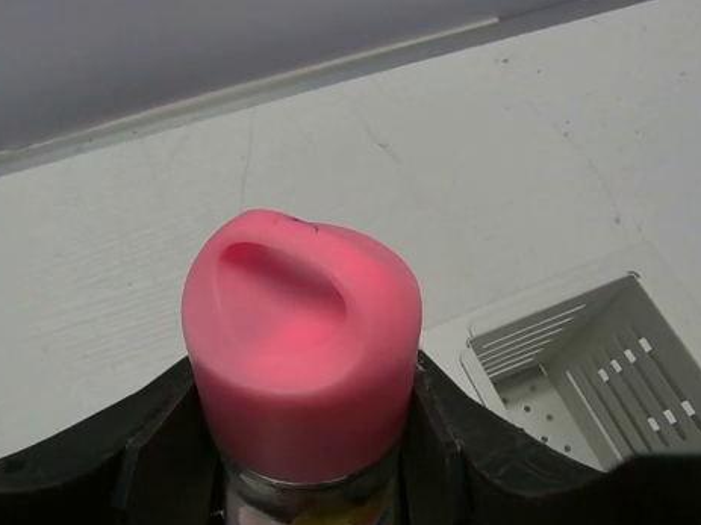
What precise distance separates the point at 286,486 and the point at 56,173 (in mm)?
349

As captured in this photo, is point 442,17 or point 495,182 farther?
point 442,17

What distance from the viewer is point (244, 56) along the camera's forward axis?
17.07 inches

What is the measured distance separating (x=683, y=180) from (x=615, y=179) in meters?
0.050

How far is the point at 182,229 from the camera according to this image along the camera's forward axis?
14.90 inches

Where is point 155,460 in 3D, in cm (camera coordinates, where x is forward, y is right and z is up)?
(9.0, -3.0, -3.1)

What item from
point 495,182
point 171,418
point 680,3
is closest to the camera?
point 171,418

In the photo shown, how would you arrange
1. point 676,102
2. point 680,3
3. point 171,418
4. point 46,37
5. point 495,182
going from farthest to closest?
point 680,3, point 676,102, point 495,182, point 46,37, point 171,418

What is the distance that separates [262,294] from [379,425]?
0.033m

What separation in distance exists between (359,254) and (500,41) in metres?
0.423

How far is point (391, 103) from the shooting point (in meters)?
0.441

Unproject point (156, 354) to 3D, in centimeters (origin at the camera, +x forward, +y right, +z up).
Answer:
(33.6, -11.2, -5.3)

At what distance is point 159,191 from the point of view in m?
0.391

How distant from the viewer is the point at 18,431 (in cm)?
30.9

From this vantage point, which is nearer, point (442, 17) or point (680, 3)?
point (442, 17)

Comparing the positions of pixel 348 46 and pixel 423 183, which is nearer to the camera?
pixel 423 183

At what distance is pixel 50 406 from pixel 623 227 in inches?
14.60

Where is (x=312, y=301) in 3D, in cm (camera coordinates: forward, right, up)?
(10.9, -0.7, -0.7)

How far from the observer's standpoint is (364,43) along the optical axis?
18.51 inches

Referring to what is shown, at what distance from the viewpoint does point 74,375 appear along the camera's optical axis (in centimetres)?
32.7

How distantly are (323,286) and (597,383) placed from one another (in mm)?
219

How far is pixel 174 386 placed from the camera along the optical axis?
111 millimetres

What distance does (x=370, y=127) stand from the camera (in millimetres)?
429
